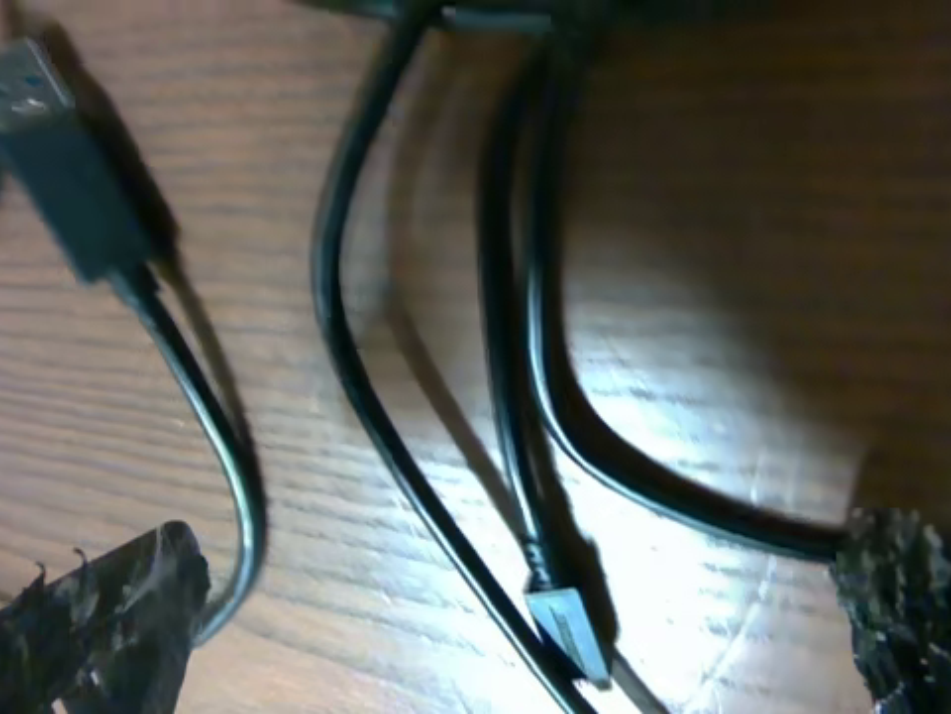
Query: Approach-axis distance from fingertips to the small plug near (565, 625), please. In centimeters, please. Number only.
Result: 1.1
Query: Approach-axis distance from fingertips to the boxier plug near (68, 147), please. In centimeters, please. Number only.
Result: 4.0
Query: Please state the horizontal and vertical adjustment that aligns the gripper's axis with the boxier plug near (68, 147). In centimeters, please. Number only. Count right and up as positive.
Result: (-7.5, 5.8)
